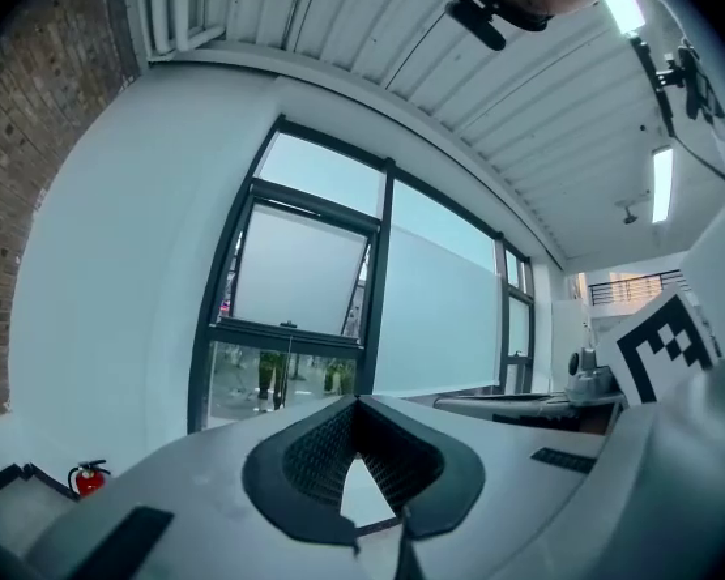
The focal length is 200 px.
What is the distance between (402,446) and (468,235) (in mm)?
2324

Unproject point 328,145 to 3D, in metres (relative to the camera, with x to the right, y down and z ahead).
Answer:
(-0.253, -1.127, 1.344)

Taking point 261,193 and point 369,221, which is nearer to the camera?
point 261,193

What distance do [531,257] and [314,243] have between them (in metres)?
3.25

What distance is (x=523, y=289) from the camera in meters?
2.50

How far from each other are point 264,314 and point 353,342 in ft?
2.09

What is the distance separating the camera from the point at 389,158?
150.9 centimetres

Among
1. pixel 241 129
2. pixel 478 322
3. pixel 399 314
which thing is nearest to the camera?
pixel 241 129

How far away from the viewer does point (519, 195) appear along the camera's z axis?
1.92m

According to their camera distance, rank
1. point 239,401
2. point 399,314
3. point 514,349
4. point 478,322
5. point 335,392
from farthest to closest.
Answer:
point 514,349 > point 478,322 > point 399,314 > point 335,392 > point 239,401

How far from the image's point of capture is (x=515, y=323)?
7.059ft

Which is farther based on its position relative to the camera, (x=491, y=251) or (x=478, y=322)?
(x=491, y=251)

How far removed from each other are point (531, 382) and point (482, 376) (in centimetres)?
116.1

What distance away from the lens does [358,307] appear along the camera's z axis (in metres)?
1.36

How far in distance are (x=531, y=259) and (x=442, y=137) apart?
247.5 centimetres

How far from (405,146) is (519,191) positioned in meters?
1.55

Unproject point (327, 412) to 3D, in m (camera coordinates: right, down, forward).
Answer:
(-0.016, 0.057, 0.082)

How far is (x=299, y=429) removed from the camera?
0.07 m

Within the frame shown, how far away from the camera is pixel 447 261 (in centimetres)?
170.0

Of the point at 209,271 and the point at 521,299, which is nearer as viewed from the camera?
the point at 209,271

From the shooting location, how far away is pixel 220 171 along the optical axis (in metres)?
0.68

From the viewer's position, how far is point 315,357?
1128 mm

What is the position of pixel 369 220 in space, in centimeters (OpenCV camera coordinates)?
(4.6, -47.0, 129.5)
